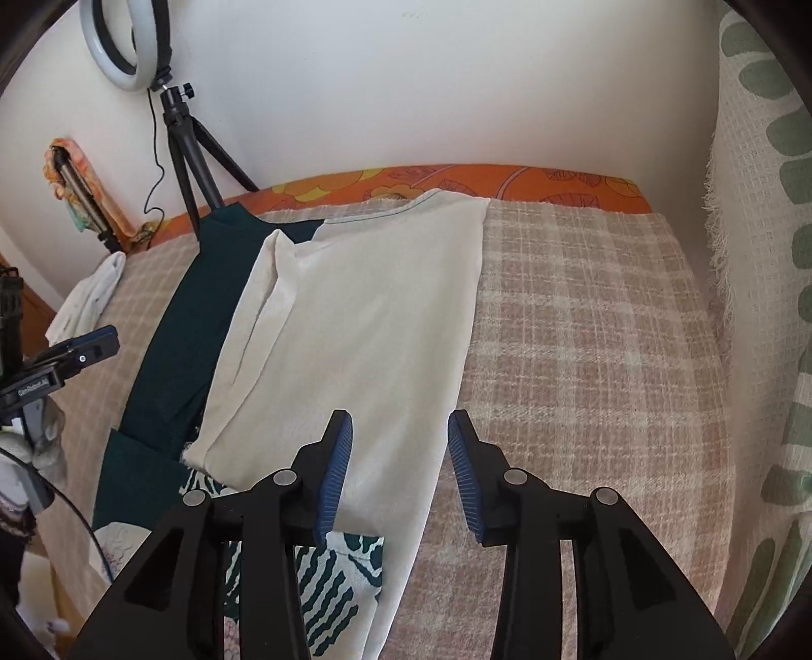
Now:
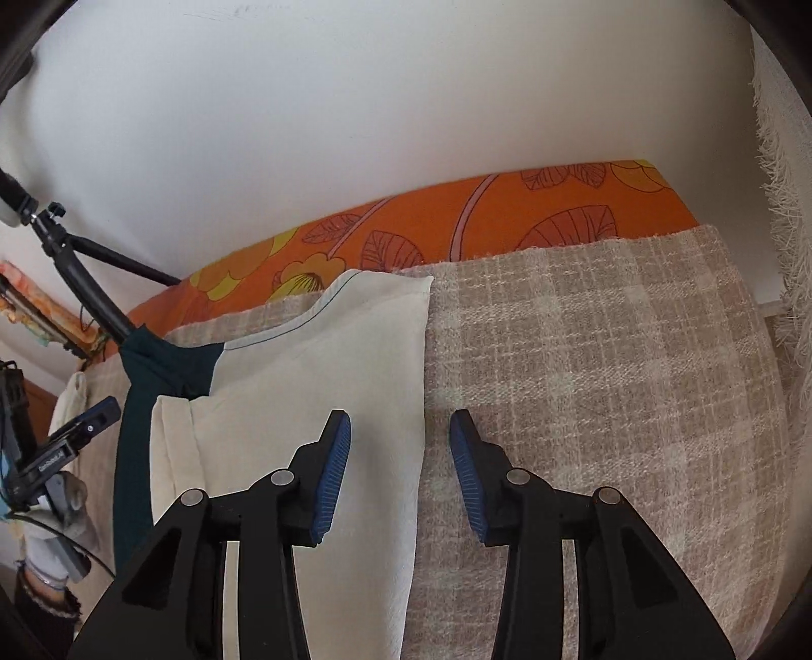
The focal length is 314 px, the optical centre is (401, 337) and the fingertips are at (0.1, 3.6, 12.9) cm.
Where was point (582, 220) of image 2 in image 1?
[578, 199]
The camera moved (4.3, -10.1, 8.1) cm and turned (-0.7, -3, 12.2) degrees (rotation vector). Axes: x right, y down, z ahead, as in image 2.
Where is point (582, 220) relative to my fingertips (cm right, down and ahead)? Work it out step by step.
Match in image 1: (578, 199)
Lens distortion: too large to triangulate
Depth ≈ 15.5 cm
Right of the camera ≈ 10.8 cm
Down from the camera ≈ -7.0 cm
Offset = (right, down, depth) − fingertips = (10.8, -7.0, 15.5) − (0.1, 3.6, 12.9) = (10.7, -10.6, 2.6) cm
Would closing now pinch that exact spot? no
